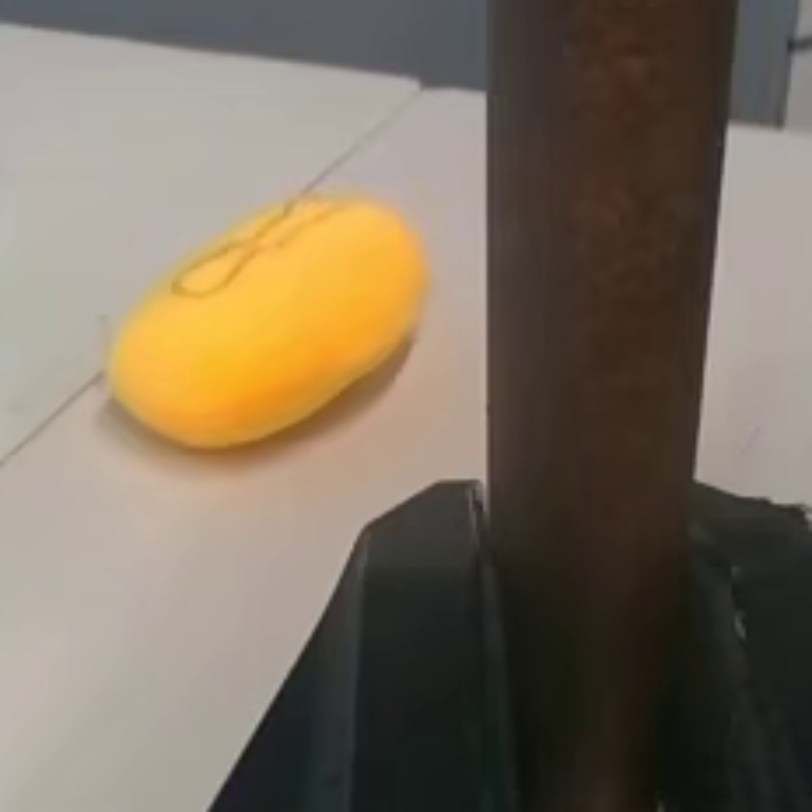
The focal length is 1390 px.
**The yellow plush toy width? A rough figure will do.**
0.05 m or so.

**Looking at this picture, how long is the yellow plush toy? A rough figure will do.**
Approximately 0.10 m.

